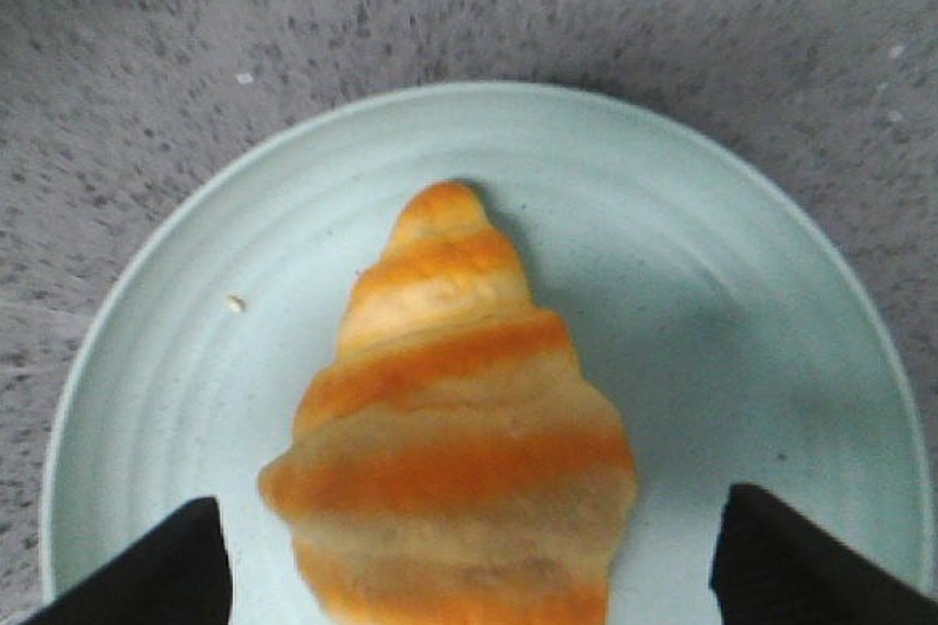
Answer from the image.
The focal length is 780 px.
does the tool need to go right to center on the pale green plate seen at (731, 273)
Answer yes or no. Yes.
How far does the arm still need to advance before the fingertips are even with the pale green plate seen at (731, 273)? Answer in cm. 10.0 cm.
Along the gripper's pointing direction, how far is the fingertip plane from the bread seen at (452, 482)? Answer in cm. 4.0 cm.
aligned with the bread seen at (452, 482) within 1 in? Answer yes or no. Yes.
